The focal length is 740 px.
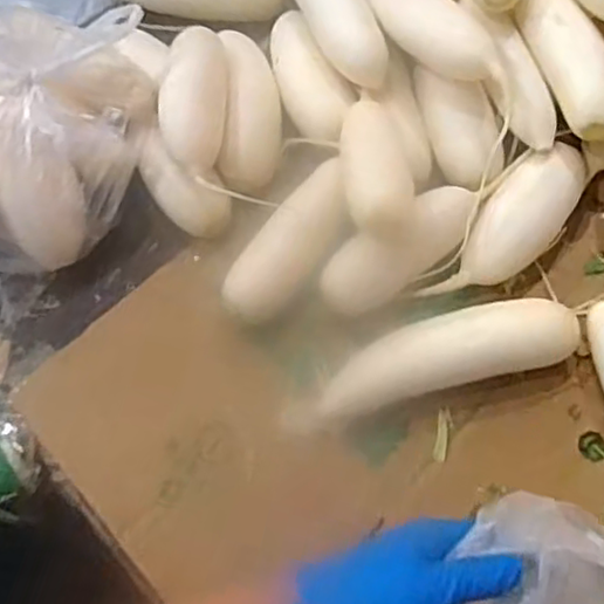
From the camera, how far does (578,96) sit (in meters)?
0.62

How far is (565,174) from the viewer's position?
0.66 metres

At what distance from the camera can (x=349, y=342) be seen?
64.4cm

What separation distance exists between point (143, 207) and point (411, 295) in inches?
10.77

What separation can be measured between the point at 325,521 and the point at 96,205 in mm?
331

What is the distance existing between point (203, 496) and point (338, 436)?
11.5 centimetres

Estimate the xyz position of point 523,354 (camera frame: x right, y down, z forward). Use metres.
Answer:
(0.184, 0.040, 0.610)

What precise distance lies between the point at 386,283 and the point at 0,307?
34.5cm

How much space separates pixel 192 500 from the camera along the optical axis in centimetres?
62.2

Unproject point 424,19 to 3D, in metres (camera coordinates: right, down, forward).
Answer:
(0.116, -0.265, 0.651)

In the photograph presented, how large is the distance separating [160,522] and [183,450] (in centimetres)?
5.5

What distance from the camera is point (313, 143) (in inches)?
27.67

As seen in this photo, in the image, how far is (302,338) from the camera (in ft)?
2.12

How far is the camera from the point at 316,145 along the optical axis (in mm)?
704

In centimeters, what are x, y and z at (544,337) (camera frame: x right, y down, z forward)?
(20.3, 2.7, 61.1)

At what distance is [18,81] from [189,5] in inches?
10.19

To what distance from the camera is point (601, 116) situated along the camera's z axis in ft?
2.04

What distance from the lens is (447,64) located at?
64.7cm
